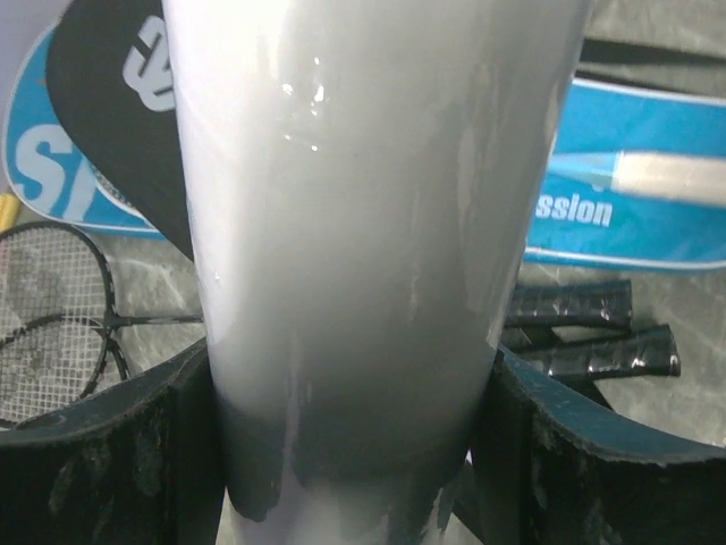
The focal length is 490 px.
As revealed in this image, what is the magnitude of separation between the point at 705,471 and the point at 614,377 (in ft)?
0.869

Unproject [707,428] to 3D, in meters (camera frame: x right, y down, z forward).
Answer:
(0.199, 0.090, 0.275)

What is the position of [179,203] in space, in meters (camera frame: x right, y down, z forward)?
(-0.157, -0.059, 0.424)

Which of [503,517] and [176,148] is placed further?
[176,148]

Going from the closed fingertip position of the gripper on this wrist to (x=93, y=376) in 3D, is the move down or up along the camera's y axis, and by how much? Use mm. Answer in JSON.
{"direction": "down", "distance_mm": 75}

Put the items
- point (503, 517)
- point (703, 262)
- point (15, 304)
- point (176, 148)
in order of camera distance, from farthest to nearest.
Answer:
point (15, 304), point (176, 148), point (703, 262), point (503, 517)

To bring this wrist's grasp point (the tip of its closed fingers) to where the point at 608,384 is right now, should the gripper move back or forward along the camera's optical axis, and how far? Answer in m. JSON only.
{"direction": "forward", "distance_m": 0.147}

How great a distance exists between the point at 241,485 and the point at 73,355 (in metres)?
0.435

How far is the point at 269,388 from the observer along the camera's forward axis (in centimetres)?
8.4

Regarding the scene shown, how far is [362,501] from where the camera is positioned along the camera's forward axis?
3.80 inches

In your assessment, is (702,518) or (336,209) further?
(336,209)

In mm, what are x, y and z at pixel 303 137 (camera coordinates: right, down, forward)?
(-7, -17, 61)

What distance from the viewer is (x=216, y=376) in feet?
0.316

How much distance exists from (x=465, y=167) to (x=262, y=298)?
1.40 inches

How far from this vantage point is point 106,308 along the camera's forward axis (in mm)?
450

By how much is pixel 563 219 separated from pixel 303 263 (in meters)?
0.279

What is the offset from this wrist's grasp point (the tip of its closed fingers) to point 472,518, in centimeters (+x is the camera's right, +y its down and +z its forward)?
(7.2, 14.0, 16.2)

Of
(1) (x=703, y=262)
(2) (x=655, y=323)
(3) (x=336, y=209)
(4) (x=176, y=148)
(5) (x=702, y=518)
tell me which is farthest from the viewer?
(4) (x=176, y=148)

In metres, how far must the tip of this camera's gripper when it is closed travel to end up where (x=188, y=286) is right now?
0.326

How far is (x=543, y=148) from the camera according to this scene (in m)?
0.071

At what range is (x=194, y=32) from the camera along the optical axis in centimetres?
6.2

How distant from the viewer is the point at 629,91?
302mm

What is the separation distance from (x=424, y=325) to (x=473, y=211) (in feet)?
0.063

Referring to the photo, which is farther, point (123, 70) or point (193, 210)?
point (123, 70)

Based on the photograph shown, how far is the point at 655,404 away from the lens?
0.286m

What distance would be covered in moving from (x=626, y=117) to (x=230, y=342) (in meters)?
0.305

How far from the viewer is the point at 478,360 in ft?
0.292
